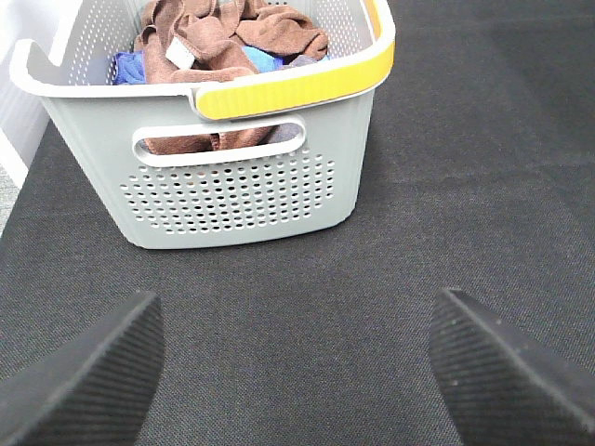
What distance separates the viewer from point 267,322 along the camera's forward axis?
0.39m

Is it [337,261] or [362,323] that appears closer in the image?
[362,323]

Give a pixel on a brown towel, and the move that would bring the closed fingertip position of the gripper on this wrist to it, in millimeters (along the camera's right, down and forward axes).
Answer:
[209, 38], offset (-94, -211, 383)

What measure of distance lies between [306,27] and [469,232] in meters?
0.32

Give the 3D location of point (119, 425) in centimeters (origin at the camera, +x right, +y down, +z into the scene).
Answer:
(-3.6, 4.5, 9.4)

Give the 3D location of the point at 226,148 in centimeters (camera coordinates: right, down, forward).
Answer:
(-5.8, -4.5, 38.0)

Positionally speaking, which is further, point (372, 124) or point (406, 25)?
point (406, 25)

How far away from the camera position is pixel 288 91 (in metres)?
0.30

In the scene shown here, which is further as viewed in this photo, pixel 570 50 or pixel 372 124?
pixel 570 50

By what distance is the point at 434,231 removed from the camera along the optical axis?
444 mm

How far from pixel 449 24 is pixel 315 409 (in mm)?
585

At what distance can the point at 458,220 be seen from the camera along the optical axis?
0.45m

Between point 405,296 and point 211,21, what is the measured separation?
1.226 feet

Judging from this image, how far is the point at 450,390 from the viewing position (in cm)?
11.0

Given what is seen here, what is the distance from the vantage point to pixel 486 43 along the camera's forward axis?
0.65m

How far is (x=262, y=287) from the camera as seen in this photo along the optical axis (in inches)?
16.17

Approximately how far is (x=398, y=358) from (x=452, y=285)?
8.5 cm

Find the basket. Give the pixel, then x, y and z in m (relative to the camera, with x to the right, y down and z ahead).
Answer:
[233,186], at (-0.050, -0.013, 0.368)

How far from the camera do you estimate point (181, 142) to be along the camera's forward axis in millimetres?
377
